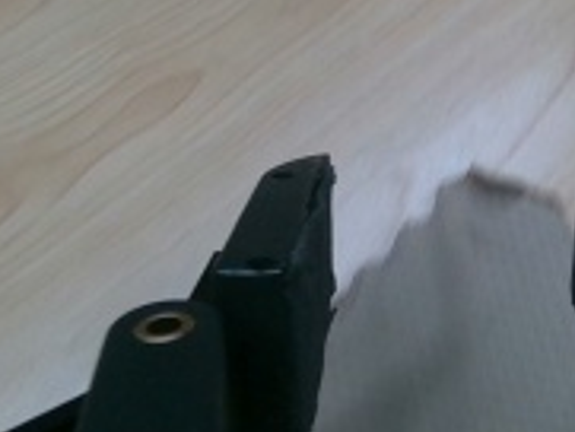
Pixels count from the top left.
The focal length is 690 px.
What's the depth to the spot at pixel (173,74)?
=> Roughly 18.7 cm from the viewpoint.
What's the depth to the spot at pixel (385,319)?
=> Roughly 15.1 cm from the viewpoint.
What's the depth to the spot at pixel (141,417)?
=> Roughly 6.1 cm from the viewpoint.
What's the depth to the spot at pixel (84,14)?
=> Roughly 20.0 cm from the viewpoint.
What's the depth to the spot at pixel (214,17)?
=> Roughly 19.4 cm from the viewpoint.
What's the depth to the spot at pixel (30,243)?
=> Roughly 17.2 cm from the viewpoint.
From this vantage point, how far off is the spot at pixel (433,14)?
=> Maybe 18.5 cm.
